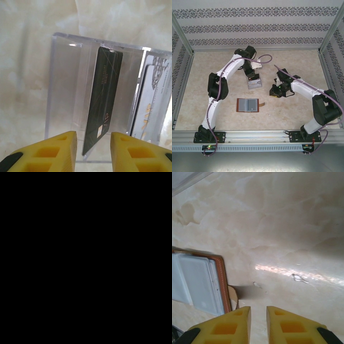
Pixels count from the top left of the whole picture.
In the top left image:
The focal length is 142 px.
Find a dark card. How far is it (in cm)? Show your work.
Location: (104, 96)
Edges: (96, 143), (111, 49)
Size in the image = √((111 - 96)² + (143 - 49)²) = 95 px
Actual size ≈ 8.4 cm
Depth = focal length · actual size / size in the image = 142 · 8.4 / 95 = 12.6 cm
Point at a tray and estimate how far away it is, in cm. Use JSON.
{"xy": [62, 82], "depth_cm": 16.4}
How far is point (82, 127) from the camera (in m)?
0.176
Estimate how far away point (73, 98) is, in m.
0.168
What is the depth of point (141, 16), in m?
0.146
